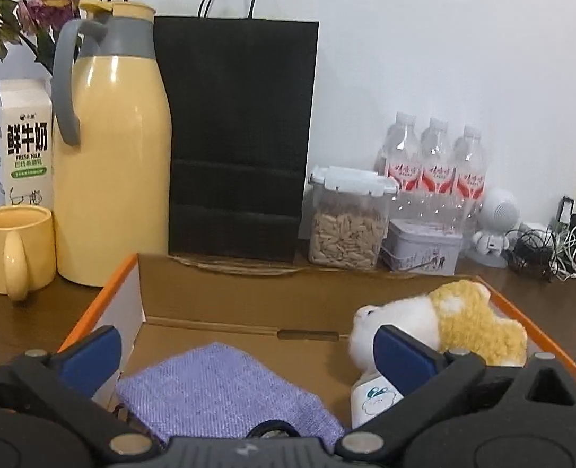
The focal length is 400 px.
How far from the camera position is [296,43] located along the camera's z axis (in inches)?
18.14

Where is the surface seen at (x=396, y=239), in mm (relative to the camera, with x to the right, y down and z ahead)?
(155, 8, 547)

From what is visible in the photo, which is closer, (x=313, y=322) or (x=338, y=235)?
(x=313, y=322)

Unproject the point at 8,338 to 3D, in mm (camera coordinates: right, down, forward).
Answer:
(-241, 93, 273)

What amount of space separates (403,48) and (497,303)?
1.458 ft

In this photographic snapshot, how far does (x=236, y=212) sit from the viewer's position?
52.4cm

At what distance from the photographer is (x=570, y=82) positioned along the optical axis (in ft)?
1.966

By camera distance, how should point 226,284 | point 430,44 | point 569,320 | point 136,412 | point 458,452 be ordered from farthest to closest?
point 430,44, point 569,320, point 226,284, point 136,412, point 458,452

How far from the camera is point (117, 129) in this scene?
0.355m

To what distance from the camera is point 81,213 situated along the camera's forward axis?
36.7 centimetres

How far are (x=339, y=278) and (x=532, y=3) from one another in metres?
0.667

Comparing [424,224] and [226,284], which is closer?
[226,284]

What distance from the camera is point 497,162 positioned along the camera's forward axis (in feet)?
2.108

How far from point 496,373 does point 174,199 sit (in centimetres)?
48.2

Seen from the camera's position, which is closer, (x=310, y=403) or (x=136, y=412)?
(x=136, y=412)

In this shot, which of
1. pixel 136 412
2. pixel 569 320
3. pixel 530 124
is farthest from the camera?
pixel 530 124

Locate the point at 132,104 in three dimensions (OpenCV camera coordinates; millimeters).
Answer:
(-154, -131, 361)

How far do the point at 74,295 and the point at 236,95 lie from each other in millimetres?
312

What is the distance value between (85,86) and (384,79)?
44.9 cm

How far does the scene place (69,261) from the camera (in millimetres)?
383

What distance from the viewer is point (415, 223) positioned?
1.882 feet

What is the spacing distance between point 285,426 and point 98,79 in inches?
13.73

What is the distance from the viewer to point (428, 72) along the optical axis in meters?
0.589
